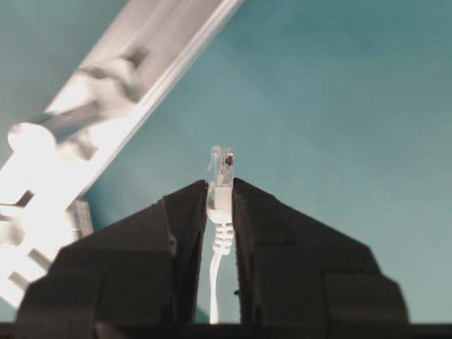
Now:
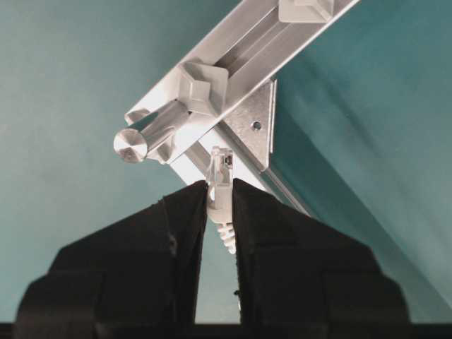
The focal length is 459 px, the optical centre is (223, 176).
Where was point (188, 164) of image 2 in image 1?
[13, 286]
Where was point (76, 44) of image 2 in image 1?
out of view
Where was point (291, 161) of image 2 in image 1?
hidden
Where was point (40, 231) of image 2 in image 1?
out of view
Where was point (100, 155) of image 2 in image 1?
out of view
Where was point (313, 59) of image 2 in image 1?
[119, 181]
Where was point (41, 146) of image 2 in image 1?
out of view
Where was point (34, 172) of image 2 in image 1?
out of view
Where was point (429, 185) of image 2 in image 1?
[229, 277]
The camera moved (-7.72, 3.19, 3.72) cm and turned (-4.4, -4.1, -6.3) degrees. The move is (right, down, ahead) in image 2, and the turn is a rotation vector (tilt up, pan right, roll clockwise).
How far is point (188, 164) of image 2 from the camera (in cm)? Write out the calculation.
Match in image 1: (13, 286)
Lens distortion: small
Without the rotation = (13, 286) rotated by (4.4, 4.1, 6.3) degrees = (46, 226)
Shift in x = 46 - 188 = -142 px
Pixels from centre = 46 - 223 = -177 px
Depth = (focal length * move right - pixels from centre * move ahead) / shift = (459 * (-7.72) - (-177) * 3.72) / (-142) = (-3543.48 - (-658.44)) / (-142) = -2885.04 / (-142) = 20.3 cm
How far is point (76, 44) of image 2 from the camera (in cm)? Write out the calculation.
Match in image 1: out of view, so can't triangulate
Depth ~ 23.5 cm
